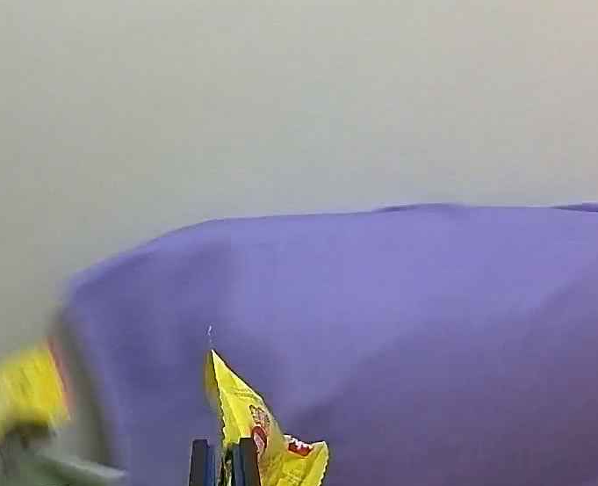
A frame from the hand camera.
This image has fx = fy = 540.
How much distance separates the camera from the purple pillow at x=481, y=391?
Answer: 16.8 in
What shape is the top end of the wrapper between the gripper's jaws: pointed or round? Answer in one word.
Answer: Pointed
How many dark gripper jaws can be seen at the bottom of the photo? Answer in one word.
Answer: Two
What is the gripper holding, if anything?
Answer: A yellow wrapper with red markings
